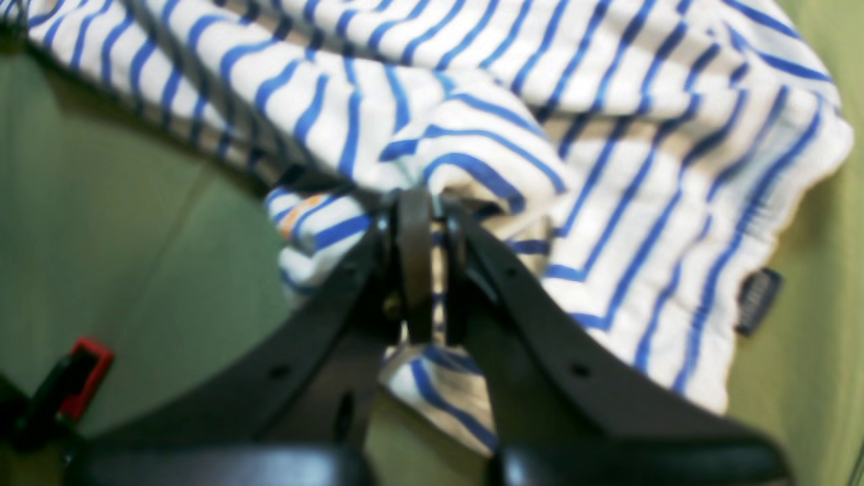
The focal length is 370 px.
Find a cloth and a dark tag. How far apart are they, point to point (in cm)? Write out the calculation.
Cloth: at (631, 119), depth ≈ 17.3 cm
Dark tag: at (760, 289), depth ≈ 18.0 cm
Difference across the image ≈ 10.6 cm
Depth difference = 18.0 - 17.3 = 0.7 cm
Distance = √(difference across the image² + depth difference²) = √(10.6² + 0.7²) = 10.6 cm
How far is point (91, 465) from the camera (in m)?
0.039
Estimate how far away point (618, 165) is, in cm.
17.5
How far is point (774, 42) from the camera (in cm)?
18.0
